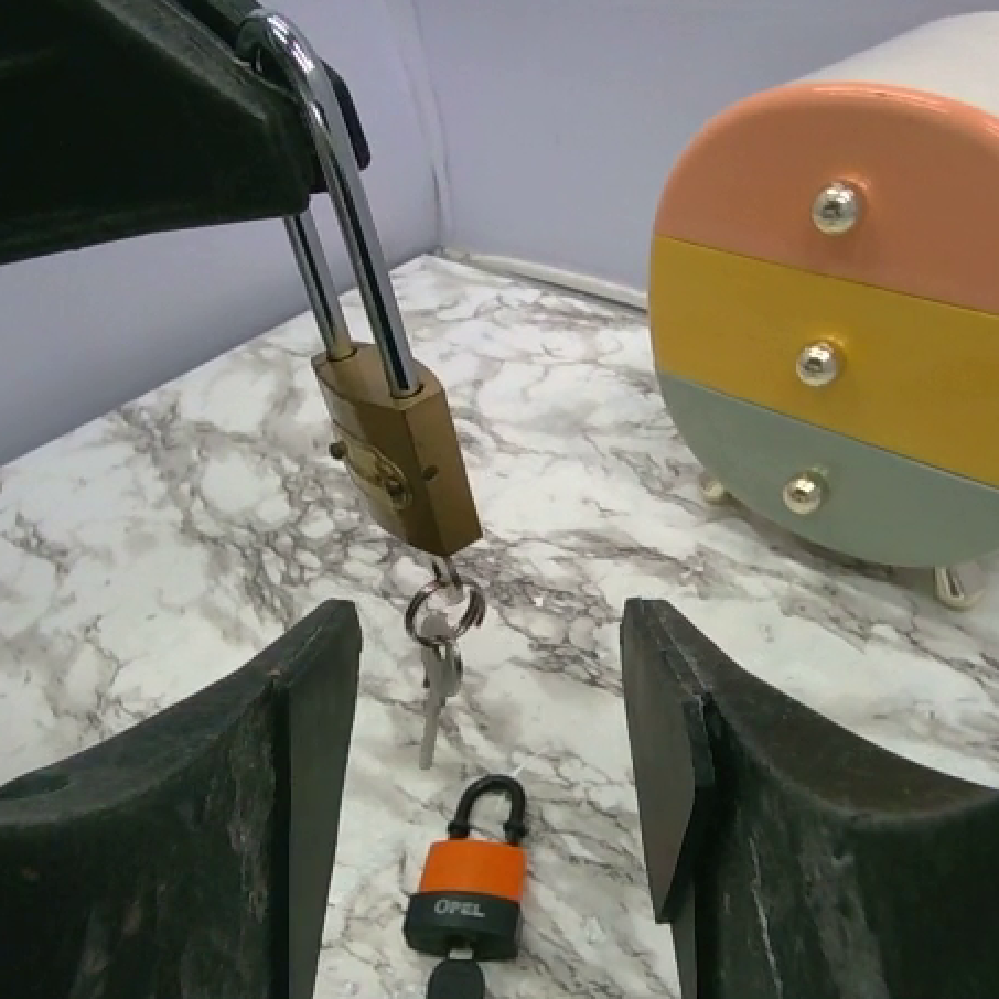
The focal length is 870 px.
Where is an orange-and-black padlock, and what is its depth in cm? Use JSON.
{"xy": [464, 896], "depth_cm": 34.5}
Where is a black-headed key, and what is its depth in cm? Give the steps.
Location: (455, 989)
Endpoints: (426, 992), (484, 992)
Apparent size = 484 - 426 = 58 px
Physical size ≈ 2.2 cm
Distance from the camera = focal length × physical size / apparent size = 870 × 2.2 / 58 = 33.0 cm
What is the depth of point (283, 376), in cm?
75.6
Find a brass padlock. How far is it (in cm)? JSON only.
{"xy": [393, 448], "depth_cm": 12.4}
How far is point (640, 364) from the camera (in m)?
0.694
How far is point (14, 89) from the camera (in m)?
0.118
